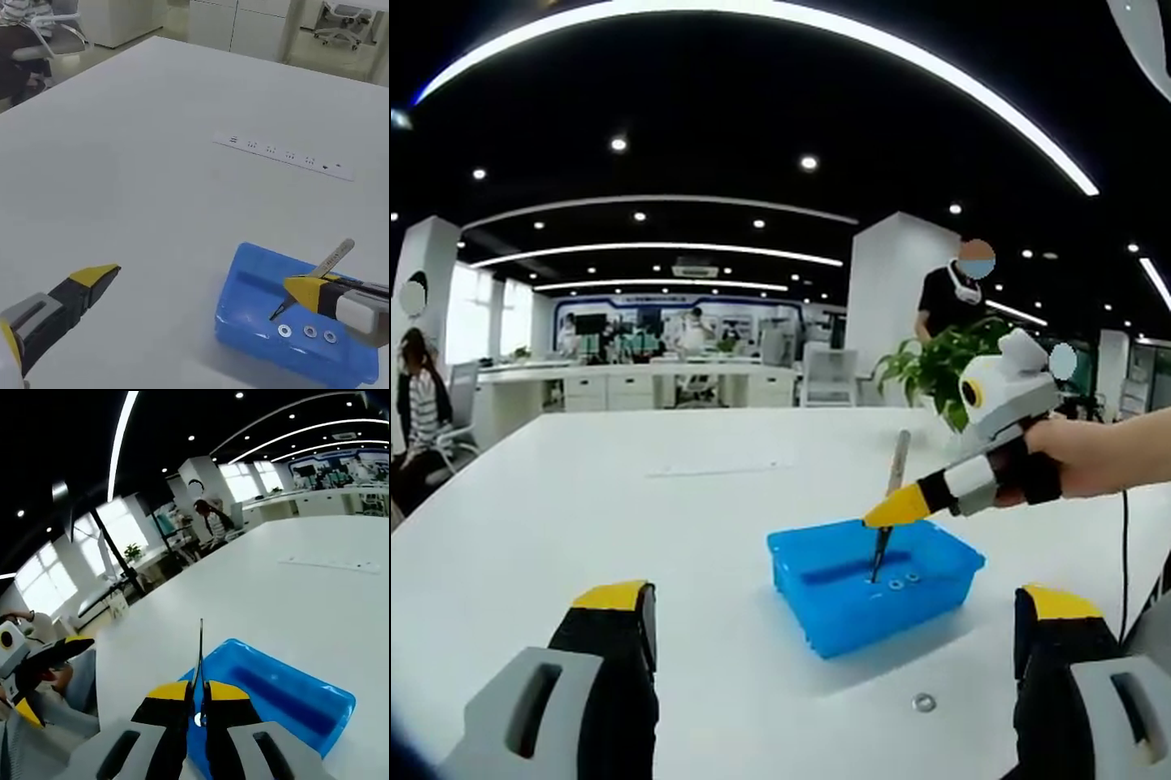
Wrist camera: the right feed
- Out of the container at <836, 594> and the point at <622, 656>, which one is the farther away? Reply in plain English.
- The container at <836, 594> sits farther back.
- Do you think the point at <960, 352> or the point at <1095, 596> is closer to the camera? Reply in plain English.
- The point at <1095, 596> is in front.
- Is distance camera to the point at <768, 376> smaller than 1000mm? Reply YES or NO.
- NO
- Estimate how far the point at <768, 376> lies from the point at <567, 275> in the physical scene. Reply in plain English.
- 5071mm
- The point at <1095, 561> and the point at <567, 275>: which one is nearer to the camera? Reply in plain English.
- I'd say the point at <1095, 561>.
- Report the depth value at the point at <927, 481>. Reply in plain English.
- Roughly 211mm.
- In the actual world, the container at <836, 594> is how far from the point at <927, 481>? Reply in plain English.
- About 146mm, straight-line.
